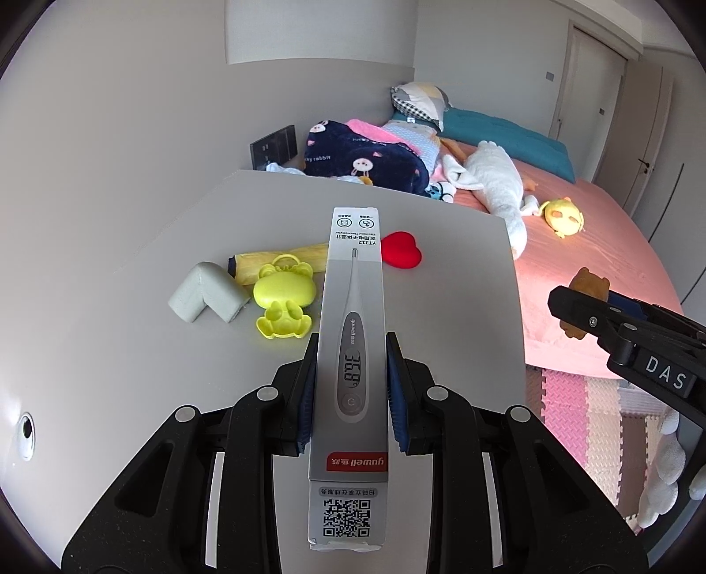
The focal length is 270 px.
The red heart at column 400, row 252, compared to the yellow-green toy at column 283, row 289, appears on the right side in the image.
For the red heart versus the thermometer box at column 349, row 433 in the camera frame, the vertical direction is up.
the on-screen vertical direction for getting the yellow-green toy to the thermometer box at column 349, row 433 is down
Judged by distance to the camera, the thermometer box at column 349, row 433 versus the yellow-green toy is closer.
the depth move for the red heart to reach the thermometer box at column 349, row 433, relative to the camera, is closer
